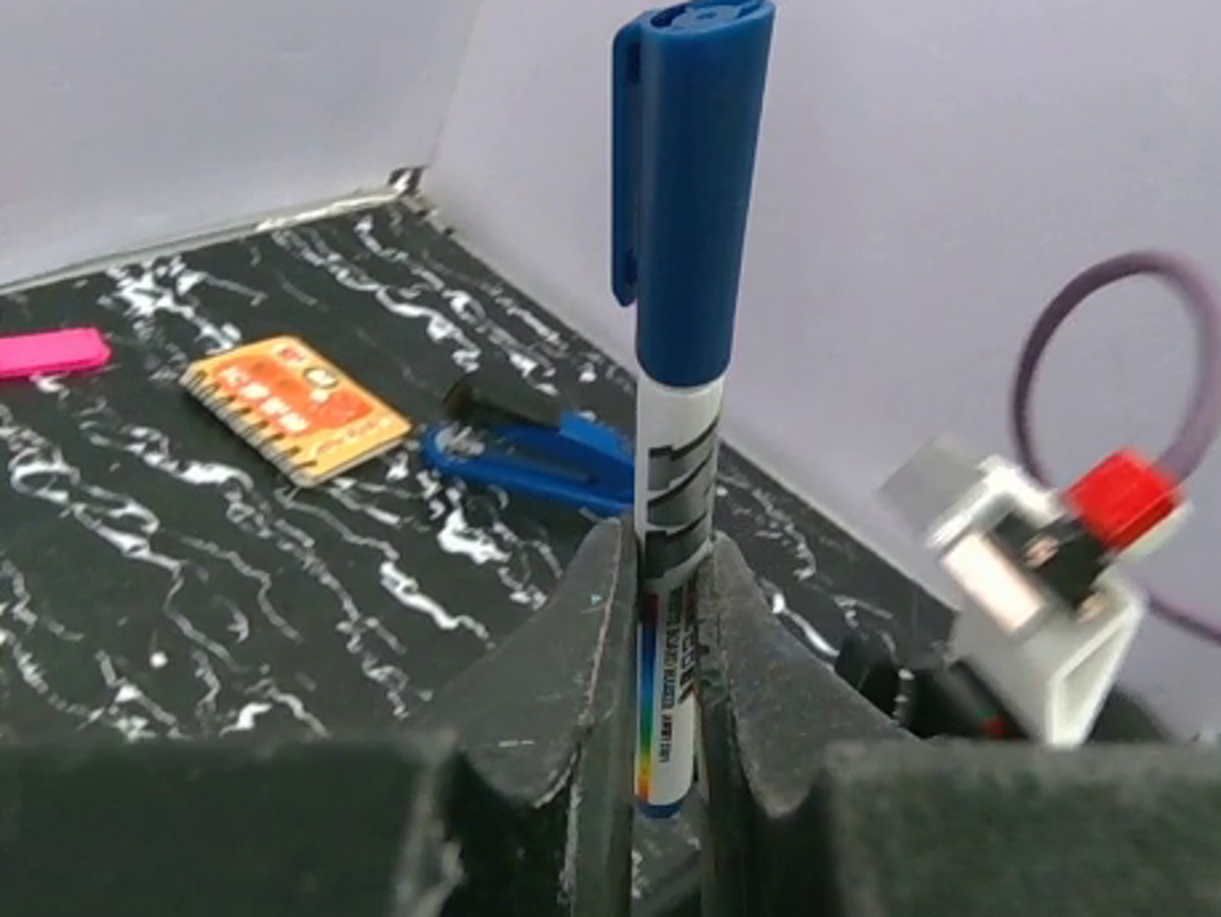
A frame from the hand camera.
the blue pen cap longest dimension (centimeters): 4
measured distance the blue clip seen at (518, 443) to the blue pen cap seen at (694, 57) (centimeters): 57
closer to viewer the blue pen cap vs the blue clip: blue pen cap
